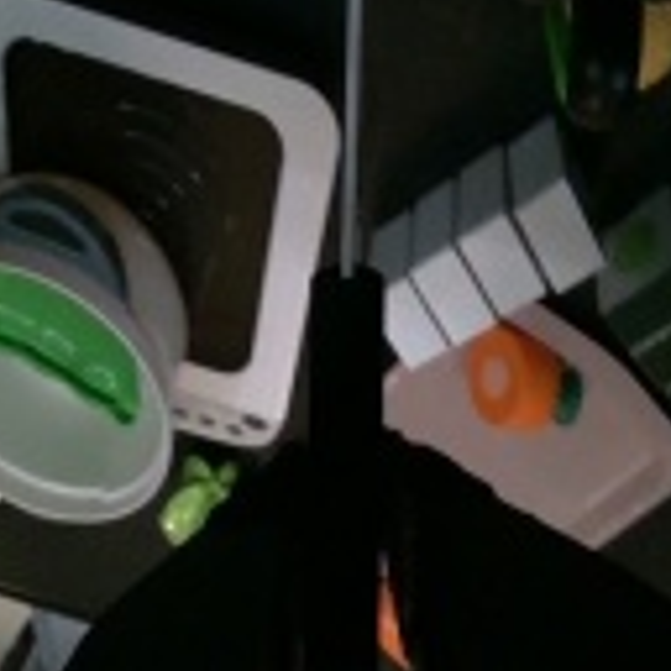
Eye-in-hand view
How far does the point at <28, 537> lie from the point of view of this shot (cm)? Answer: 56 centimeters
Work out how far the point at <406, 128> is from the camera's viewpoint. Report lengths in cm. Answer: 35 centimeters
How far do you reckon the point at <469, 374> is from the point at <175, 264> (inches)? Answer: 6 inches
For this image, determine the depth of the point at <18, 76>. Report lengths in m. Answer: 0.32 meters
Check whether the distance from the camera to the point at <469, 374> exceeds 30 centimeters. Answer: Yes
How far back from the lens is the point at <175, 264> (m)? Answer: 0.36 meters
